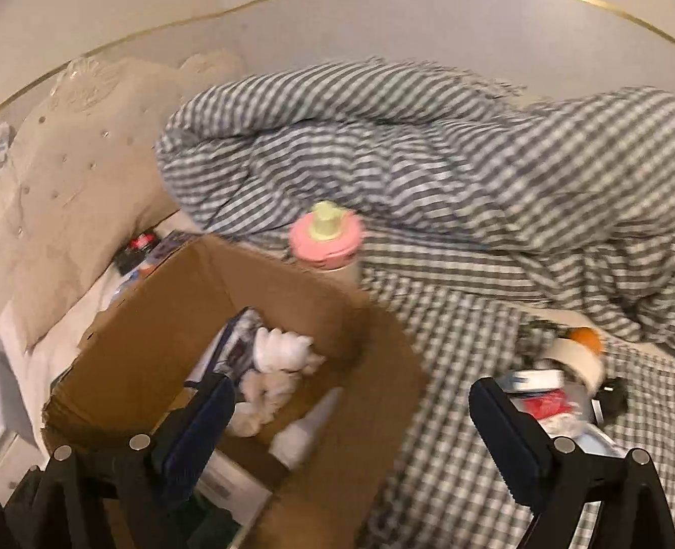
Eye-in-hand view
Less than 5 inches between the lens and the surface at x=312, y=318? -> no
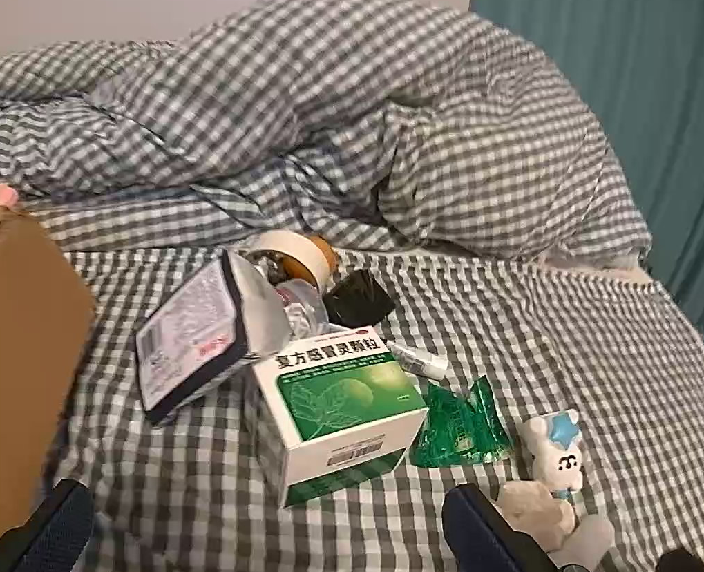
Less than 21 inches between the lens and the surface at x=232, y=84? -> yes
